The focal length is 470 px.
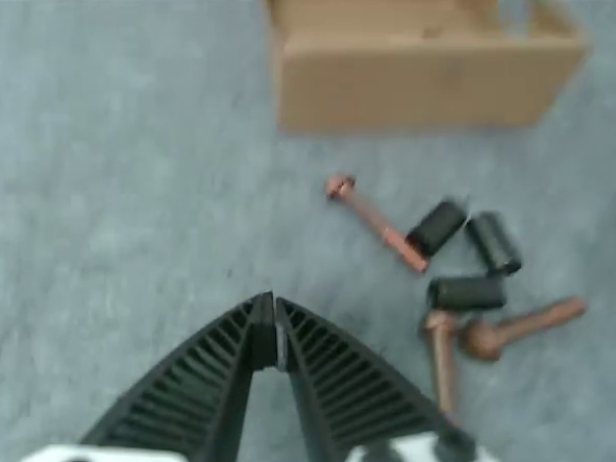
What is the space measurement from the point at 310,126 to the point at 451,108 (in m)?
0.09

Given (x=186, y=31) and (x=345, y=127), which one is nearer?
(x=345, y=127)

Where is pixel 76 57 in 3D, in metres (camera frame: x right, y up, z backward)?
(-0.168, 0.125, -0.339)

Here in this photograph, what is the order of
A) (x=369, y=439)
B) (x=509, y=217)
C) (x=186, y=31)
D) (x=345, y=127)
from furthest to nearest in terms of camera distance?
(x=186, y=31) > (x=345, y=127) > (x=509, y=217) > (x=369, y=439)

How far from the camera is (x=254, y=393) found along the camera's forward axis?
0.21 meters

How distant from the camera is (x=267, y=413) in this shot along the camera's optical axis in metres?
0.21

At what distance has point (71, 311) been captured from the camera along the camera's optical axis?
227mm

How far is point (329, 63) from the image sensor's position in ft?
0.87

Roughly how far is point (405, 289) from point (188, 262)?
4.60 inches

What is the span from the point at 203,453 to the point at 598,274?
0.26m

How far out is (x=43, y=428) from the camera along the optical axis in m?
0.20

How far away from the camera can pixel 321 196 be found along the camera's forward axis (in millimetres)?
283

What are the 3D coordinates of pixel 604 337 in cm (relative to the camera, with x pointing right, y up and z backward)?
(15.3, -5.5, -24.6)

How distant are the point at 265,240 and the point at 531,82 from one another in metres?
0.20

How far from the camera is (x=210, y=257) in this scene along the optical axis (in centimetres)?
25.2

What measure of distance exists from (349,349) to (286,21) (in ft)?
1.15

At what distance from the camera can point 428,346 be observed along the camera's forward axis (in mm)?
234

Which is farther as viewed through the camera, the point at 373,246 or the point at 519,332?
the point at 373,246

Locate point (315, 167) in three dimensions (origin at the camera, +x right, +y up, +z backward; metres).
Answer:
(0.005, 0.040, -0.297)

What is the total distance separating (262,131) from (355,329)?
14.8 cm

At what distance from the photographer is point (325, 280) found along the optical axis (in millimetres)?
250

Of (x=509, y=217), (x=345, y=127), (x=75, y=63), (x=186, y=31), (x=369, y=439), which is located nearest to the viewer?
(x=369, y=439)
